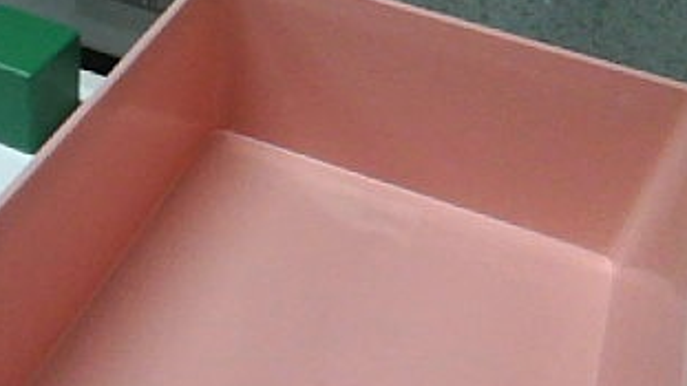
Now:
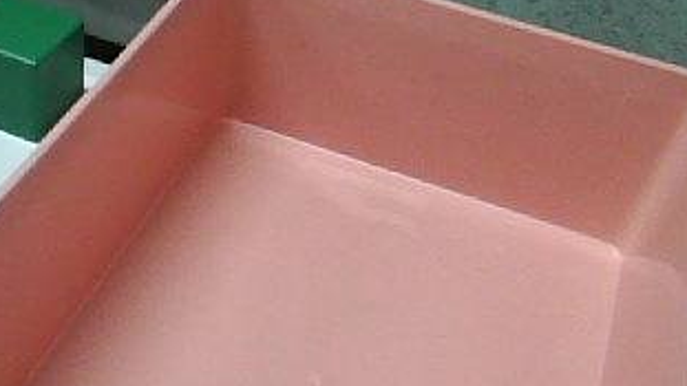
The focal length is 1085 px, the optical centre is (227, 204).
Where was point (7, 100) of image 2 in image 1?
[2, 112]
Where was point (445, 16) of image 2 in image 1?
[438, 28]
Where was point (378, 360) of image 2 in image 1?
[373, 371]
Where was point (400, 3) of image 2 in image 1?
[394, 15]
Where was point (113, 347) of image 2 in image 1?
[109, 358]
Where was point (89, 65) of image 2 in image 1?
[85, 77]
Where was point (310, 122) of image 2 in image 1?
[304, 133]
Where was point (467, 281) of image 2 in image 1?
[461, 292]
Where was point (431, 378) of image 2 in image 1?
out of view
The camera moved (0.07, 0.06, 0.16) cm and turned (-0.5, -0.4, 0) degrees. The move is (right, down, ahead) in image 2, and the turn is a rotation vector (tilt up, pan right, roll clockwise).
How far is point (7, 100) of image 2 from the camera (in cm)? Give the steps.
In image 1: (2, 112)
Lens distortion: small
With the camera's turn undone = (2, 112) rotated by (0.5, 0.4, 0) degrees = (10, 103)
Parallax in x = 10 − 7 = 3 px, too small to triangulate
Depth ≈ 54.4 cm
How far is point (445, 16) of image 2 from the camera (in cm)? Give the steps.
In image 1: (438, 28)
Lens distortion: small
With the camera's turn undone = (438, 28) rotated by (0.5, 0.4, 0) degrees = (446, 18)
Parallax in y = 18 − 16 = 2 px, too small to triangulate
Depth ≈ 49.8 cm
